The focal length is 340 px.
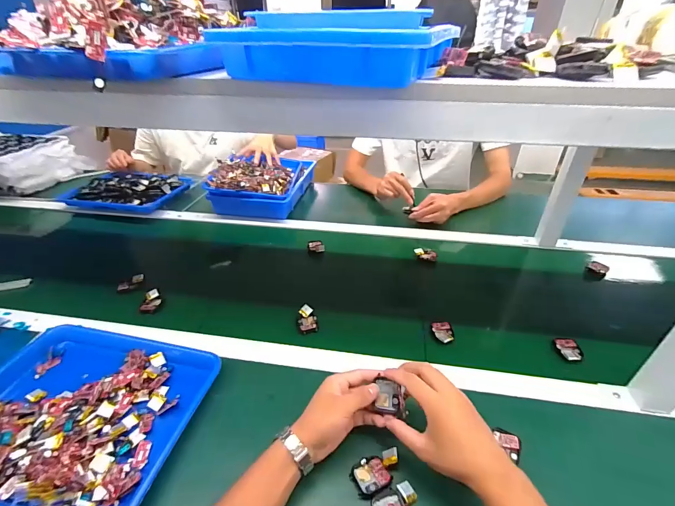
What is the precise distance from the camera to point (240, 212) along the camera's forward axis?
95.2cm

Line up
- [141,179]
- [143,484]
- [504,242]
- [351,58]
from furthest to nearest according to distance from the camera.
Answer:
[141,179], [504,242], [143,484], [351,58]

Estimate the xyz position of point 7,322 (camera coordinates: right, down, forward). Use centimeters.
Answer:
(-60.4, 12.7, 61.7)

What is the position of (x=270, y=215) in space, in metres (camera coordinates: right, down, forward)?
(-0.189, -0.106, 0.945)

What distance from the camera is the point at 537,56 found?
1.165 ft

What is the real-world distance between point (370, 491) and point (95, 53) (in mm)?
525

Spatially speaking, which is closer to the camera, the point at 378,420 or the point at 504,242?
the point at 378,420

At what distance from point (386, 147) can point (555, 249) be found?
60.6 cm

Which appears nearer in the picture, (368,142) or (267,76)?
(267,76)

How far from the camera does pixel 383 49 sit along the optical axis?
0.285m

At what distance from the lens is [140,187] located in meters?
0.981

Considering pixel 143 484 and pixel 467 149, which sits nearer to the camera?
pixel 143 484

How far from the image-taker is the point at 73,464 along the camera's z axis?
0.406 metres

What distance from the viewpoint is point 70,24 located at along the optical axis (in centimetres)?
33.2

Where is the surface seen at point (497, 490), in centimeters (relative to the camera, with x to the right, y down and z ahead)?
(15.2, 22.5, 31.7)

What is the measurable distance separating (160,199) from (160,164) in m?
0.436

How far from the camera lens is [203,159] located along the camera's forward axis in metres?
1.265

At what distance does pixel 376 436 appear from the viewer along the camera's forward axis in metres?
0.459

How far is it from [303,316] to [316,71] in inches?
16.75

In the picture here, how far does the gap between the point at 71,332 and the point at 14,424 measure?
16.2 cm

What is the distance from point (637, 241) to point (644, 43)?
55.5 cm

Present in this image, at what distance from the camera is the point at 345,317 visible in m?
0.627

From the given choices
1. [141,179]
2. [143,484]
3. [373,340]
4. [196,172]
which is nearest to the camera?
[143,484]
